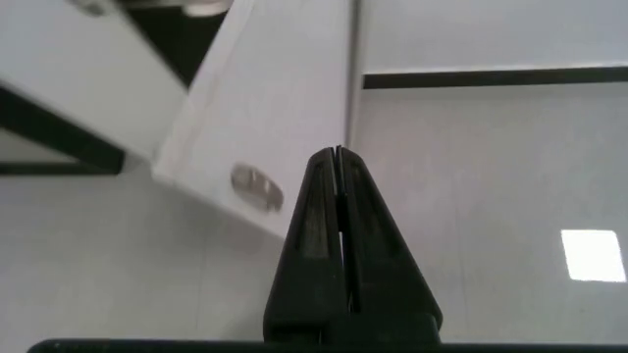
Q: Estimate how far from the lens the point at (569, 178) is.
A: 36.0 in, roughly.
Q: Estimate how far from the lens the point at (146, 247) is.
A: 40.2 in, roughly.
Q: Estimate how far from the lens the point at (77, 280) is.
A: 40.0 in, roughly.
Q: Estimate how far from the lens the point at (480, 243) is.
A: 35.2 in, roughly.
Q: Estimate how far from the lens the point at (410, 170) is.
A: 38.8 in, roughly.
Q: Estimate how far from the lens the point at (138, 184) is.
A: 43.0 in, roughly.
